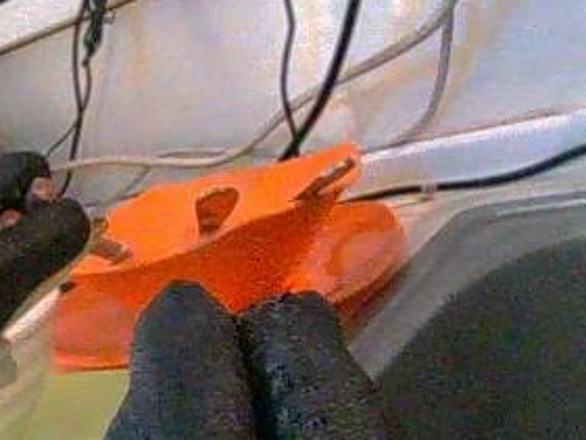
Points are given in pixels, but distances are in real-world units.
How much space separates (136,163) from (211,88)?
97mm

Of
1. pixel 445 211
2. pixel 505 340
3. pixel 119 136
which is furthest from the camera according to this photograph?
pixel 119 136

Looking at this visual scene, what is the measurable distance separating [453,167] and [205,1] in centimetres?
22.5

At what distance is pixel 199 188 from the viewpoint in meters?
0.546

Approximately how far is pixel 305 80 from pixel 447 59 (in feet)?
0.355

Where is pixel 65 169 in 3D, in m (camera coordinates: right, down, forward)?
(-0.208, -0.046, 0.745)

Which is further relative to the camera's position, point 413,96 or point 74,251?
point 413,96

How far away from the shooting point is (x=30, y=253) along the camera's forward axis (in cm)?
21.2

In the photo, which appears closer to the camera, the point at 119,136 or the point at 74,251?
the point at 74,251

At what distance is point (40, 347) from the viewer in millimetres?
319

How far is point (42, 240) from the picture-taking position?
0.707 feet

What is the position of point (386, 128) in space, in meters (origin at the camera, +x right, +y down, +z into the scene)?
(0.062, -0.063, 0.597)

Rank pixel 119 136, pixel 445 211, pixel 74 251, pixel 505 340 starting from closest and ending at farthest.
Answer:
pixel 74 251
pixel 505 340
pixel 445 211
pixel 119 136

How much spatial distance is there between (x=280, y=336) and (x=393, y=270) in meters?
0.364

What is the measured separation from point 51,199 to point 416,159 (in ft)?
1.266

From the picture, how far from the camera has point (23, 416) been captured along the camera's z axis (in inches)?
12.13

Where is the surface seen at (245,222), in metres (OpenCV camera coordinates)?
(-0.024, 0.001, 0.396)

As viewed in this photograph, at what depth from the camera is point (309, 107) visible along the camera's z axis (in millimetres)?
598

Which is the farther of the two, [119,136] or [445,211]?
[119,136]

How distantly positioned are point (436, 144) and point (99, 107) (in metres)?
0.306

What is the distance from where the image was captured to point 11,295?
0.210 m

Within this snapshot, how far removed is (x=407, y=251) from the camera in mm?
476

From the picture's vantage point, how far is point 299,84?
61.1 cm
